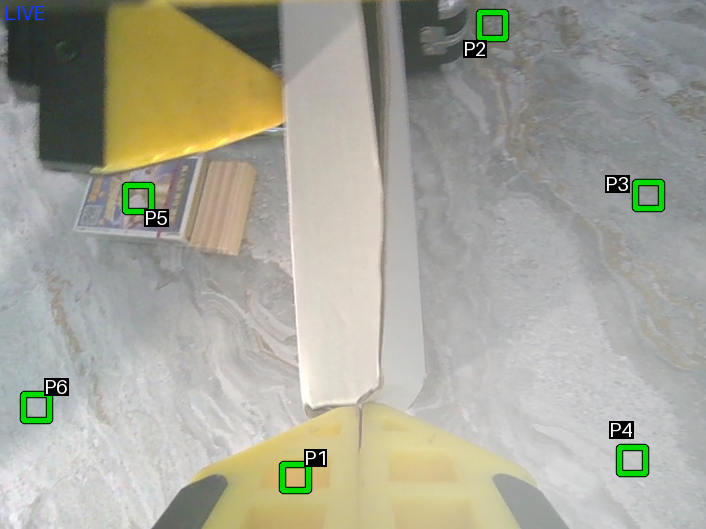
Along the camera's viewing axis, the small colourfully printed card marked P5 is 287 mm out.
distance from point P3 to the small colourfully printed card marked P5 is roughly 310 mm
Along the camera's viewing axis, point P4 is 205 mm out.
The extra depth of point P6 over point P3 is 50 mm.
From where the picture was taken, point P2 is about 283 mm away.
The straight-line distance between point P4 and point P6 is 354 mm.
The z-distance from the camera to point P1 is 74 mm.
